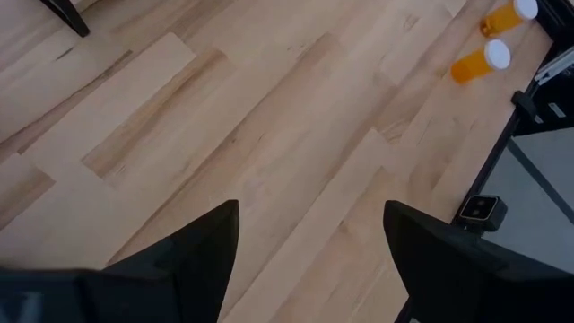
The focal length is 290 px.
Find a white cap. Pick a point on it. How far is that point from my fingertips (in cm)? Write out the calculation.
Where the fingertips would meet: pixel (315, 215), depth: about 11.0 cm
White cap: pixel (497, 52), depth: about 42.3 cm
Ahead = object depth - fingertip depth = 42.3 - 11.0 = 31.3 cm
Right of the fingertips: about 29.7 cm
Down from the fingertips: about -18.4 cm
Total distance = sqrt(ahead^2 + right^2 + down^2) = sqrt(31.3^2 + 29.7^2 + (-18.4)^2) = 46.9 cm
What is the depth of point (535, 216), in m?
1.687
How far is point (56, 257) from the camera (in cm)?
28.7
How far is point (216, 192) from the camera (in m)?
0.342
